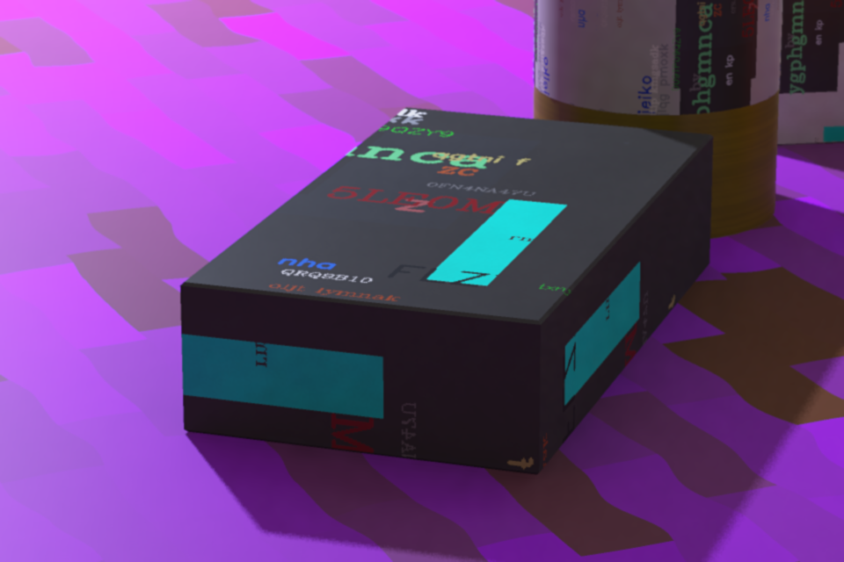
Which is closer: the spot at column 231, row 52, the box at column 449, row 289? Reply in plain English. Of the two, the spot at column 231, row 52 and the box at column 449, row 289, the one nearest the camera is the box at column 449, row 289.
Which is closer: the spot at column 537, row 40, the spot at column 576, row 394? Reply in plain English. Of the two, the spot at column 537, row 40 and the spot at column 576, row 394, the one nearest the camera is the spot at column 576, row 394.
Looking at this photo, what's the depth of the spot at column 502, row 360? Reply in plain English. Seen from the camera, the spot at column 502, row 360 lies at a depth of 81.4 cm.
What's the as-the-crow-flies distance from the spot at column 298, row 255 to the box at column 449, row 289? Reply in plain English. The straight-line distance between the spot at column 298, row 255 and the box at column 449, row 289 is 4.8 cm.
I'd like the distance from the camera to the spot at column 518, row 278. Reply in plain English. The camera's distance to the spot at column 518, row 278 comes out to 83.9 cm.
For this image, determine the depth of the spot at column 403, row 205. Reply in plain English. Relative to the camera, the spot at column 403, row 205 sits at a depth of 89.8 cm.
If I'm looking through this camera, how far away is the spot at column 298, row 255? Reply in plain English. The spot at column 298, row 255 lies at roughly 85.7 cm from the camera.
